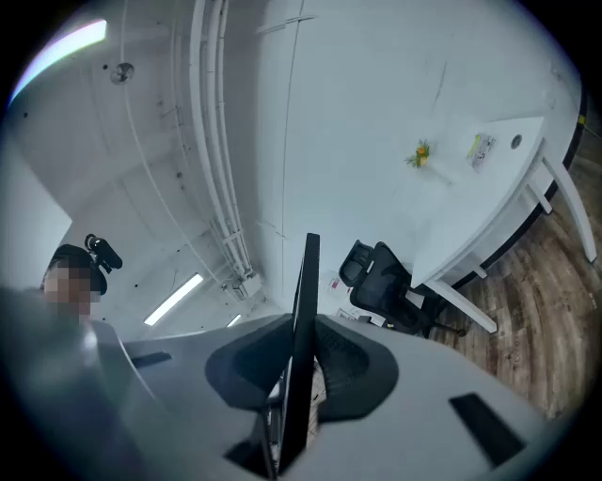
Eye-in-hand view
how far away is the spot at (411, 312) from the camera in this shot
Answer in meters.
0.79
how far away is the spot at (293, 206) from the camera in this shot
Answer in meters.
1.74
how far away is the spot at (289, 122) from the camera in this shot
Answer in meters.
1.09
